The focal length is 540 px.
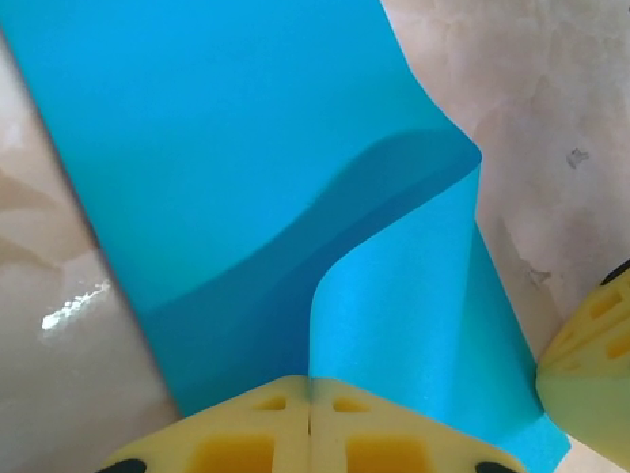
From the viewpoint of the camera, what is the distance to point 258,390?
8.6 centimetres

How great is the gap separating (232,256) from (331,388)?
0.107 feet

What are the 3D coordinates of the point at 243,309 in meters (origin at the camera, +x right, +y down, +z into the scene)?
(-0.014, 0.014, 0.104)

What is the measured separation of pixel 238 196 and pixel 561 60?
14.8cm

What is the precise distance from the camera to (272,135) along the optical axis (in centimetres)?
11.4

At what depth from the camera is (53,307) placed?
0.286 feet

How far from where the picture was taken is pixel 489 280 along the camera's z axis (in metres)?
0.14

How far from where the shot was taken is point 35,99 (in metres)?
0.09

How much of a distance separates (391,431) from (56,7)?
9.0 centimetres

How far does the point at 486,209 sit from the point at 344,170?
0.05 meters

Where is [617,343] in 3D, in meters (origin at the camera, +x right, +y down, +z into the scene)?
(0.070, 0.024, 0.125)

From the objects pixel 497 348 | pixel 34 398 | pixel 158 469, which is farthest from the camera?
pixel 497 348

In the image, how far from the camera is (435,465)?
6.6 centimetres

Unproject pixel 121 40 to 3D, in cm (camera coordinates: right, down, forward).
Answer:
(-3.6, -3.7, 9.8)

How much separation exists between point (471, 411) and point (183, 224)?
83 mm

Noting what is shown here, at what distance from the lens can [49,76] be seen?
0.09 meters

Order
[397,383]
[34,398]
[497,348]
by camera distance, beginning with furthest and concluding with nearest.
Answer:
[497,348], [397,383], [34,398]

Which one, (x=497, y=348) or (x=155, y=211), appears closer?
(x=155, y=211)

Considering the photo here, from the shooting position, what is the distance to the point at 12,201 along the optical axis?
86 millimetres

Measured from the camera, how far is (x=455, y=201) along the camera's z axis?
13.4 centimetres

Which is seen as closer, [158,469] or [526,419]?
[158,469]

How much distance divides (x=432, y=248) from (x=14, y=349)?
3.46 inches

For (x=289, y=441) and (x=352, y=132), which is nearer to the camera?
(x=289, y=441)
